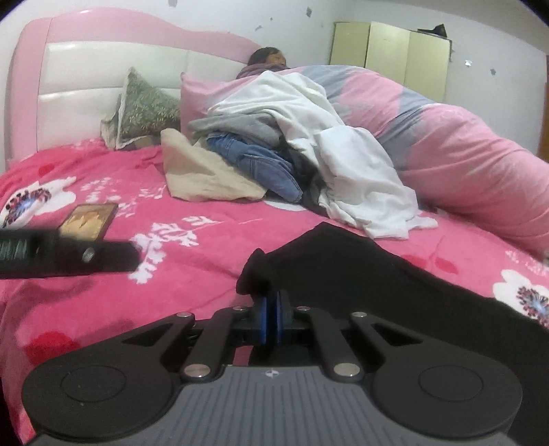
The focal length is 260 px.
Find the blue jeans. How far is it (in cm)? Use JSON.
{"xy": [260, 163], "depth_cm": 44.8}
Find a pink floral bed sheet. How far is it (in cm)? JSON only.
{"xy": [197, 248], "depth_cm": 28.0}
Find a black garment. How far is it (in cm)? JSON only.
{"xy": [334, 270], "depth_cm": 27.4}
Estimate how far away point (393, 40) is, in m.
1.496
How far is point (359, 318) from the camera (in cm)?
8.6
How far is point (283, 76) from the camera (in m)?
0.559
